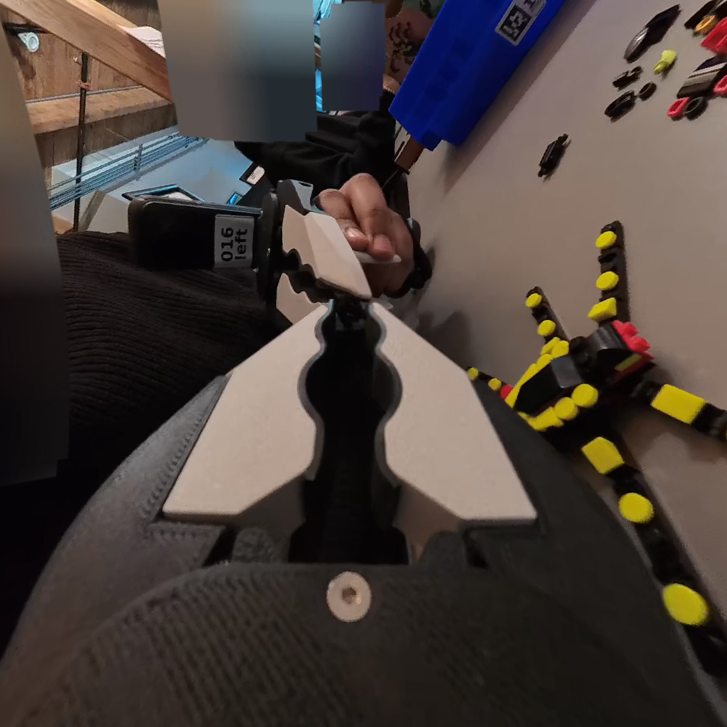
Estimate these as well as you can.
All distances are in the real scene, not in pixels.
Operator: The spot at pixel x=156, y=159 is how far from the spot at pixel x=487, y=91? Roughly is fine. Spell it out.
Robot: Two hundred fourteen inches.
Operator: Which is the more distant of the spot at pixel x=126, y=499 and the spot at pixel x=208, y=250?
Robot: The spot at pixel x=208, y=250.
Operator: What is the direct line distance between the spot at pixel x=266, y=260 and the spot at pixel x=126, y=499? Roughly is fine. Spell it out.
Robot: Eight inches.
